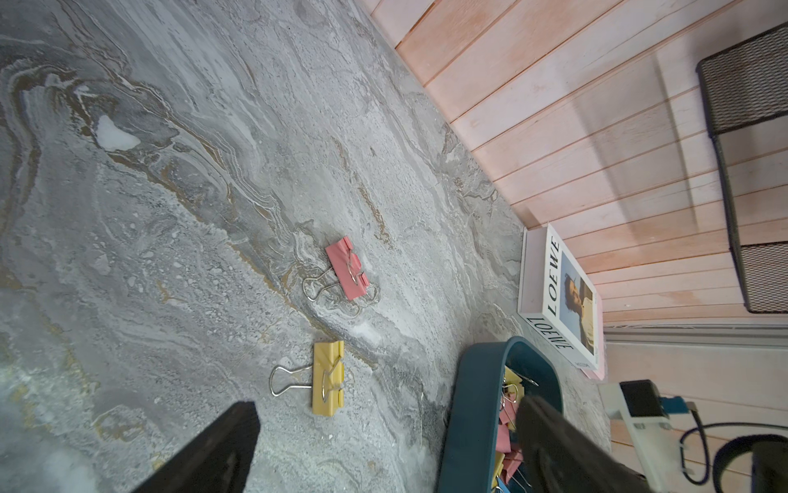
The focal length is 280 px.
(1) Wrist camera view: which way, up or down, to aim the gripper at the dark teal storage box near (469, 449)?
Solution: Down.
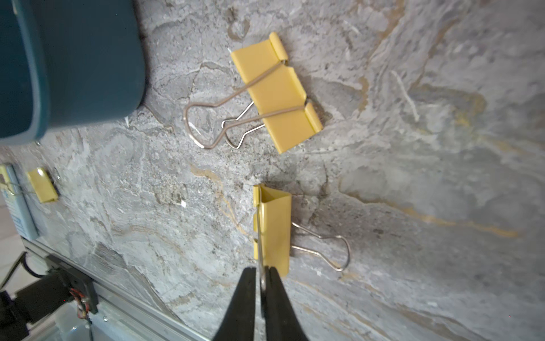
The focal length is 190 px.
(2) Wrist camera view: which way, up or down, to aim the gripper at the yellow binder clip near (273, 85)?
Solution: Up.
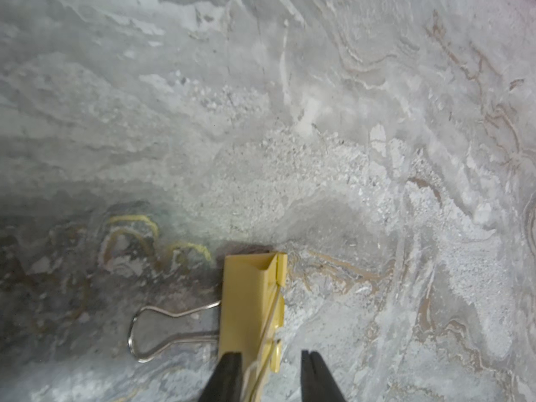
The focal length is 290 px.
(3) Wrist camera view: which way, up or down, to aim the gripper at the yellow clip near (254, 275)?
Solution: Up.
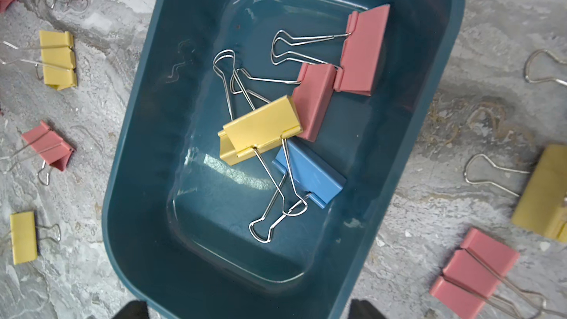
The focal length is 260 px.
(4) Wrist camera view: which way, up or down, to aim the gripper at the pink clip near (362, 44)?
Solution: Up.
